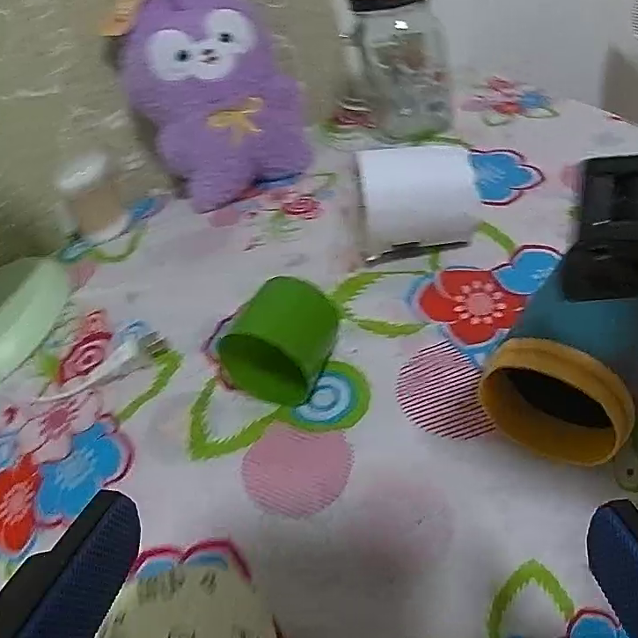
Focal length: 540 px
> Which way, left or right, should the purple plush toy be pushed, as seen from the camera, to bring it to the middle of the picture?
right
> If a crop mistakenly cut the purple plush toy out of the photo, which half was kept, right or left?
right
